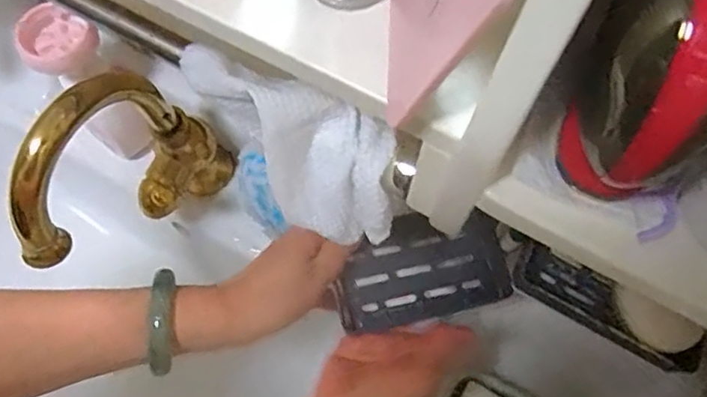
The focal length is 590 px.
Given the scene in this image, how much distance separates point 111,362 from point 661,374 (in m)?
0.443

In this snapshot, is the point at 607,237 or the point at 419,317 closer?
the point at 607,237

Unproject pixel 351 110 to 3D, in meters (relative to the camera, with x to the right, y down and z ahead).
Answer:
(-0.001, -0.048, 0.320)

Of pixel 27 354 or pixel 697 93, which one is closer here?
pixel 697 93

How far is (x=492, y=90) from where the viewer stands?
19.3 cm

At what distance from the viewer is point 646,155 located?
0.168 m

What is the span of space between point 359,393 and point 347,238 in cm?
10.8

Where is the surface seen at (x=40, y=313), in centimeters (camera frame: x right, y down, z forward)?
(-17.6, 6.5, 33.0)

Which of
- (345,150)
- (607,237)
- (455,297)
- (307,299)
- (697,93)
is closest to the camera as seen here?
(697,93)

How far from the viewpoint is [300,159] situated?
0.325 meters

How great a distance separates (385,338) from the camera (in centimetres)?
42.5

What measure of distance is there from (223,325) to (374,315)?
4.49 inches

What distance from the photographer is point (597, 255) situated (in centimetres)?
22.9

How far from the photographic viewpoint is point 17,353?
0.322 m

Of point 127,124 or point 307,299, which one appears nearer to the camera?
point 307,299

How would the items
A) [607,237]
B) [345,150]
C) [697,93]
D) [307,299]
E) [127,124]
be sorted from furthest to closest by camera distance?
[127,124]
[307,299]
[345,150]
[607,237]
[697,93]

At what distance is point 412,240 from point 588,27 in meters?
0.291

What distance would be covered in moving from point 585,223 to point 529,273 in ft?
0.632

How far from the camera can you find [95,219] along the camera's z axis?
2.208ft

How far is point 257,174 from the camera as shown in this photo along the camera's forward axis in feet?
1.644

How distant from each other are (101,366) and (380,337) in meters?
0.186

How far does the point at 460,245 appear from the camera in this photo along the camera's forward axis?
461 millimetres

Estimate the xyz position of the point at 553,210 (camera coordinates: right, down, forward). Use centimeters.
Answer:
(7.8, 0.5, 23.0)
